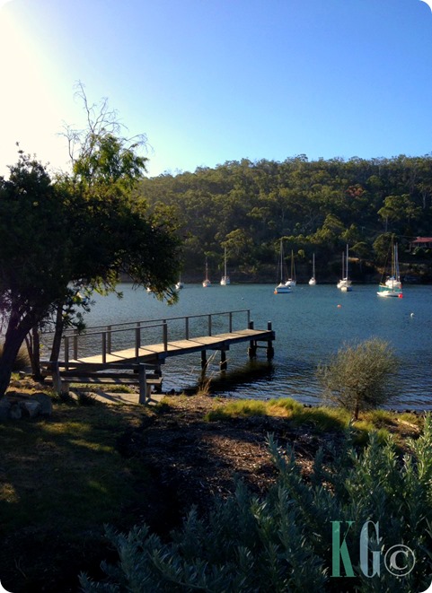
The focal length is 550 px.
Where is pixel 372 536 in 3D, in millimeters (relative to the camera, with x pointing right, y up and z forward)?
(714, -1096, 2533)

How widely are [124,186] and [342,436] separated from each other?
29.6 ft

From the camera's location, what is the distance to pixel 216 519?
2.88 metres

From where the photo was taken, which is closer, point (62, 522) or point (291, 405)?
point (62, 522)

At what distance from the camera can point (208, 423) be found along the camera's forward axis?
9.30 m

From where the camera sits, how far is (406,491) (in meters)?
3.00

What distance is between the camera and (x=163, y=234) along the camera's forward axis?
11102 mm

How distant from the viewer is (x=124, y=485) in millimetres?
6270

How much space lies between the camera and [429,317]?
4894cm

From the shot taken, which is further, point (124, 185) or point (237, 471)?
point (124, 185)

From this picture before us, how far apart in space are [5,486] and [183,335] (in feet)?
89.0

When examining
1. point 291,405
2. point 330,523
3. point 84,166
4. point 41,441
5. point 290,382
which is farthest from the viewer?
point 290,382

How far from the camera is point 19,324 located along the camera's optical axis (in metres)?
9.27

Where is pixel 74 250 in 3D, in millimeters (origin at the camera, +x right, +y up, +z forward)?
(-2248, 730, 8836)

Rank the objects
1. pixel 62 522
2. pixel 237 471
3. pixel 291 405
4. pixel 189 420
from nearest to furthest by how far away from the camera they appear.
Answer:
pixel 62 522
pixel 237 471
pixel 189 420
pixel 291 405

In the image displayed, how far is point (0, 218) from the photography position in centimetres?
782

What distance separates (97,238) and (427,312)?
49.9m

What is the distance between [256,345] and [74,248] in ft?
67.7

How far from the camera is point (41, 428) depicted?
852 cm

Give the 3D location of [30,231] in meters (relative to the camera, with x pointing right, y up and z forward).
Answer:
(-2.64, 0.92, 7.91)

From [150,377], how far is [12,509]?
28.7 ft

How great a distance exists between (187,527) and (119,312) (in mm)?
48543

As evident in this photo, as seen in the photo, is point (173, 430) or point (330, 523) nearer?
point (330, 523)
